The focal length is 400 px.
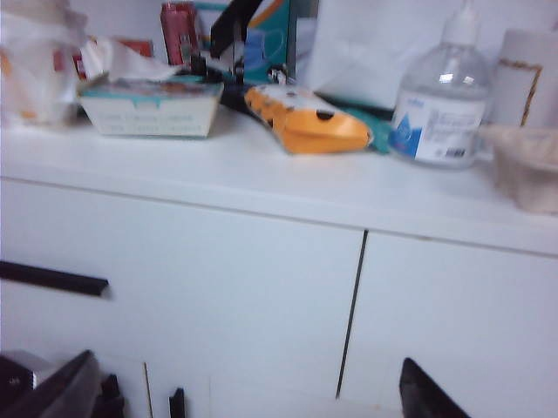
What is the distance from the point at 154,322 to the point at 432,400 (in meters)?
0.349

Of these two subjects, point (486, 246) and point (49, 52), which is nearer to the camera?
point (486, 246)

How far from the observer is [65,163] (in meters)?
0.336

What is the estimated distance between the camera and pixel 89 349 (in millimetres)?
418

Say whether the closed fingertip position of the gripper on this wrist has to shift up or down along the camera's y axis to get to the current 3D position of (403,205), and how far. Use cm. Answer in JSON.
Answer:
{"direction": "up", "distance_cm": 3.9}

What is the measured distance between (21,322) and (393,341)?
37.9 cm

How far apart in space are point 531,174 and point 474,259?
7.6 centimetres

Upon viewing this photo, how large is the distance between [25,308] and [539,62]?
559mm

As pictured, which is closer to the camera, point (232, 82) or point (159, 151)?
point (159, 151)

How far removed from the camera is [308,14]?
2.342ft

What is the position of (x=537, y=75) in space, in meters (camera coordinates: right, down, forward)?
(0.240, -0.126, 0.377)

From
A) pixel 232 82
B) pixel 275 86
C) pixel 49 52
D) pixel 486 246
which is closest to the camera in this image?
pixel 486 246

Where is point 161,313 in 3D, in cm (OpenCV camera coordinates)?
(-11.7, 10.1, 37.9)

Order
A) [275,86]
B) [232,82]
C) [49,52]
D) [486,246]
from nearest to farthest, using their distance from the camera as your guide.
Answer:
[486,246], [49,52], [275,86], [232,82]

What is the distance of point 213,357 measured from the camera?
393 millimetres

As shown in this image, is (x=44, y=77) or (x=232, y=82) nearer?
(x=44, y=77)

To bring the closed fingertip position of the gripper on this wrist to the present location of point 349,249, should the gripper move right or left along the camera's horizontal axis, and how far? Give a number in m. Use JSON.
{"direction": "right", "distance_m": 0.061}

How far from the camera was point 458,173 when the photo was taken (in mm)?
374

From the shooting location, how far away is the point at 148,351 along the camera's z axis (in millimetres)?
405

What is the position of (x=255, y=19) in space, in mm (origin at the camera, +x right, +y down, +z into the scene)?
(-48, -313, 663)

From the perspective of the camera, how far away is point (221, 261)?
0.341 meters

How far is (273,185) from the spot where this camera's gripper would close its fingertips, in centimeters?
23.5

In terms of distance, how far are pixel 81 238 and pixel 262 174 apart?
6.78 inches

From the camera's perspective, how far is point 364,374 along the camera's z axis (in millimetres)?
370

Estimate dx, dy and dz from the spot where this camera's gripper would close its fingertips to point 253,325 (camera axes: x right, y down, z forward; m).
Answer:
(-0.019, 0.071, 0.271)

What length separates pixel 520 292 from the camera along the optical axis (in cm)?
30.7

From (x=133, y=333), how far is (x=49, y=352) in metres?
0.115
